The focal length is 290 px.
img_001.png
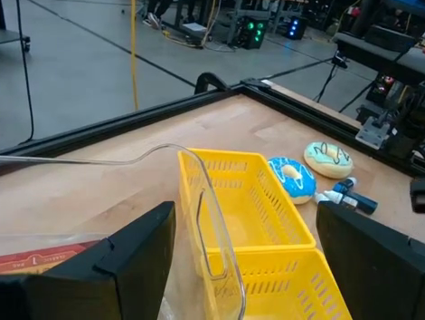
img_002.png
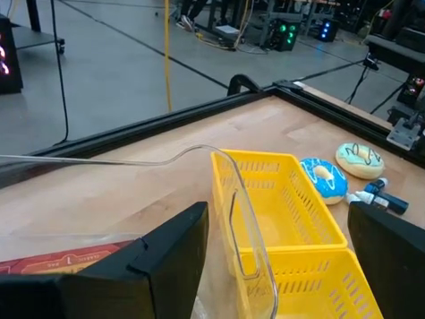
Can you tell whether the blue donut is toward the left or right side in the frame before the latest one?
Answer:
Right.
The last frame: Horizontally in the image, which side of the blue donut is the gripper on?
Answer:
Left.
